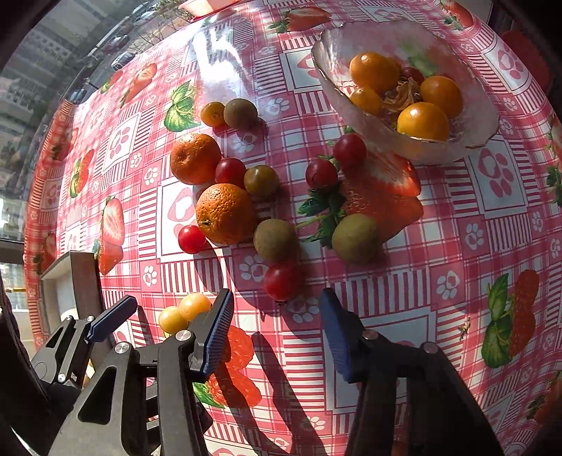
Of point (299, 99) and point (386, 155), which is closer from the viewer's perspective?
point (386, 155)

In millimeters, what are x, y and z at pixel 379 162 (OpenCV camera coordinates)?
(69, -51, 125)

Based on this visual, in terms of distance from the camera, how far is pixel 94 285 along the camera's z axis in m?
0.18

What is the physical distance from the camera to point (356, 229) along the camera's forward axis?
10.3cm

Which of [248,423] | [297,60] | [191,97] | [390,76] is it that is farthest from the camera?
[191,97]

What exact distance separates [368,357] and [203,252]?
126 mm

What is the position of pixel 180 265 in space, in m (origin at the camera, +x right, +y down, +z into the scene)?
(-0.074, 0.020, 0.155)

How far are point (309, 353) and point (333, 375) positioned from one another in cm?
2.3

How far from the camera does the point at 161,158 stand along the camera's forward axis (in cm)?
17.4

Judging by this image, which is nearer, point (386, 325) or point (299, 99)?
point (386, 325)

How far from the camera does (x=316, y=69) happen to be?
0.09m

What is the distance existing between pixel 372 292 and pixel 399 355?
0.182ft

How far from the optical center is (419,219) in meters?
0.12

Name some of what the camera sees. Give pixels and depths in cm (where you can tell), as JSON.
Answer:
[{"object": "glass bowl", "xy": [467, 139]}, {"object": "red cherry tomato", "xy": [282, 280], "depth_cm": 11.5}]

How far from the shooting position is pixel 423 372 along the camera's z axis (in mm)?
54

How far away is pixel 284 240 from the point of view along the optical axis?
0.12m

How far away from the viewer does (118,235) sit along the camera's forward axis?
0.18 m

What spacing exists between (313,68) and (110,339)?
346 mm
